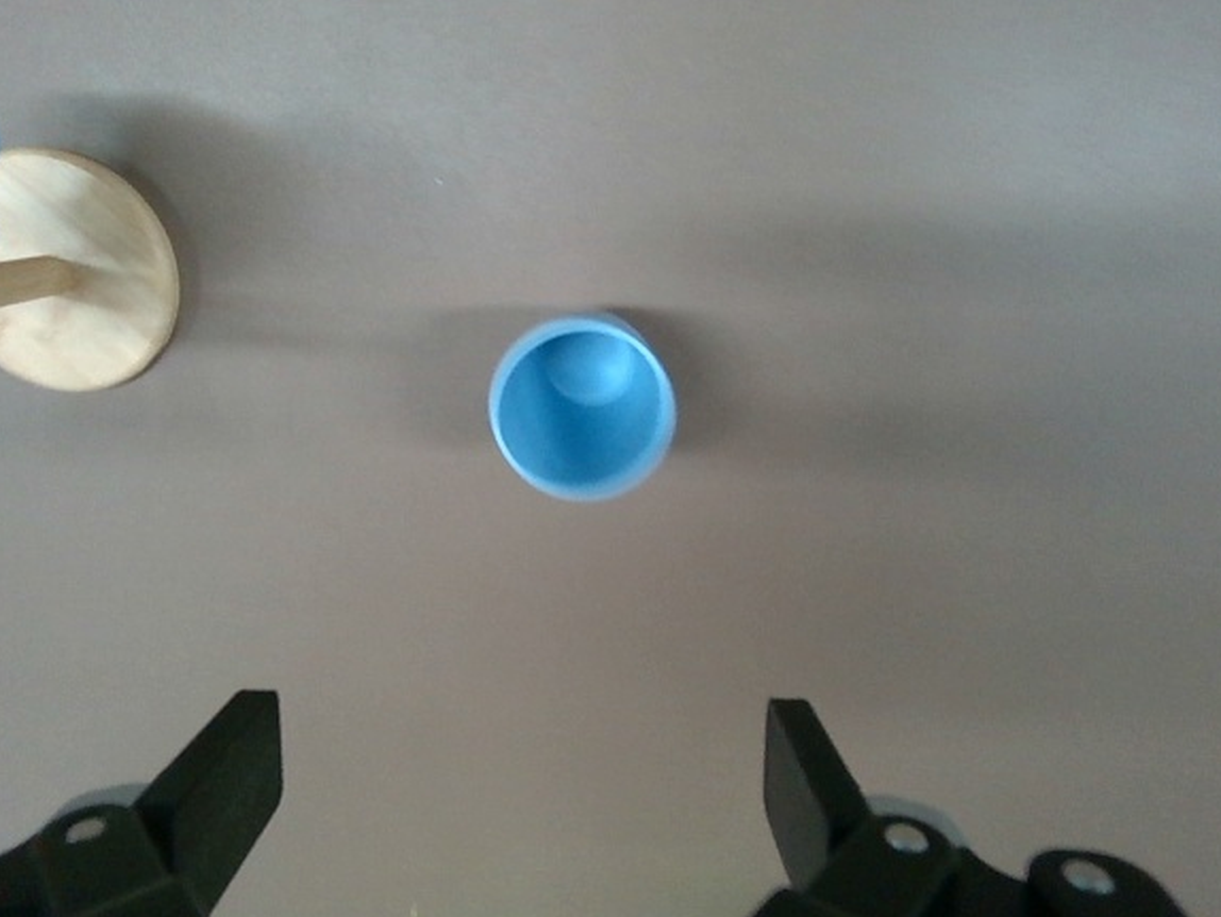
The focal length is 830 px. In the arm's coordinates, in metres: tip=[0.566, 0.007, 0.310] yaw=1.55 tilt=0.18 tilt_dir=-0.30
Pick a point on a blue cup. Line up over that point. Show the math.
Blue cup: pixel (581, 392)
Where the gripper would land: (584, 405)
Error right in the picture ≈ -0.001 m
Error up in the picture ≈ 0.007 m
Picture right, in the arm's axes = (cos(yaw), sin(yaw)) = (cos(1.55), sin(1.55)) = (0.021, 1.000)
Picture up, in the arm's axes = (-sin(yaw), cos(yaw)) = (-1.000, 0.021)
Move = error right × picture right + error up × picture up = -0.001 × (0.021, 1.000) + 0.007 × (-1.000, 0.021) = (-0.007, -0.001) m
Goal = tip + move = (0.566, 0.007) + (-0.007, -0.001) = (0.559, 0.006) m
Length of the move = √((-0.007)² + (-0.001)²) = 0.007 m
Already lined up (within 0.02 m)? 0.007 < 0.02, so yes
